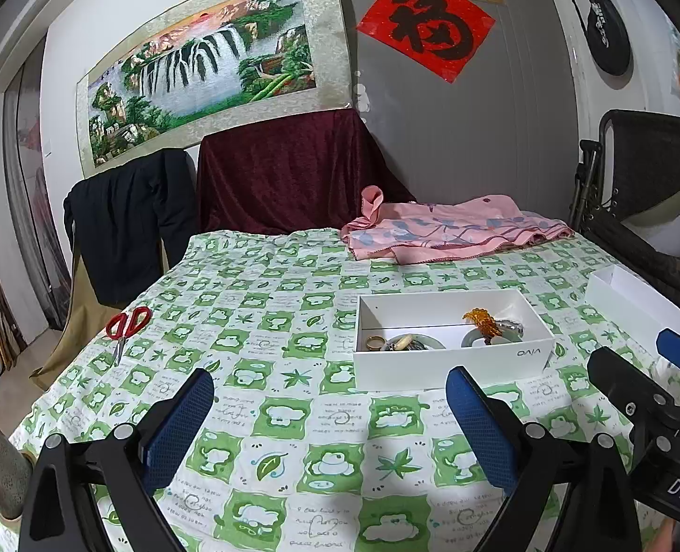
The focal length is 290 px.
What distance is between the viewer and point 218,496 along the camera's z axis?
0.147 m

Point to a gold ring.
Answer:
[375, 343]

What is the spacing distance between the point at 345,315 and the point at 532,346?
0.729 feet

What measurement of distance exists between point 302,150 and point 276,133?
77 millimetres

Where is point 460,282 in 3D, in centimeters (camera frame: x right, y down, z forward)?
(17.9, 0.8, 40.2)

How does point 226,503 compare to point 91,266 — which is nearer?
point 226,503

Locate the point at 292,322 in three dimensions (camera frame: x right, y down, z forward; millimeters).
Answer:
(-59, 57, 353)

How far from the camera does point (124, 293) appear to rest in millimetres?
781

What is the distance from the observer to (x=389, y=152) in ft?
2.628

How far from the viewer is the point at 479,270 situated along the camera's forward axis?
42.9cm

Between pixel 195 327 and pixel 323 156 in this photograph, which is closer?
pixel 195 327

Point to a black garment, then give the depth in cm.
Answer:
(127, 223), 74.3 cm

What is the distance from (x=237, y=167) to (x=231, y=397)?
0.586m

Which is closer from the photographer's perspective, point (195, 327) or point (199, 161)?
point (195, 327)

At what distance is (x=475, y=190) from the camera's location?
32.02 inches

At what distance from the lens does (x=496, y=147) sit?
743 millimetres

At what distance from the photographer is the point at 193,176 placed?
2.719 ft

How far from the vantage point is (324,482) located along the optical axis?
162 mm

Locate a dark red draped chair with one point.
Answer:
(282, 171)

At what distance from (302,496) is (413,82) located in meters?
0.939
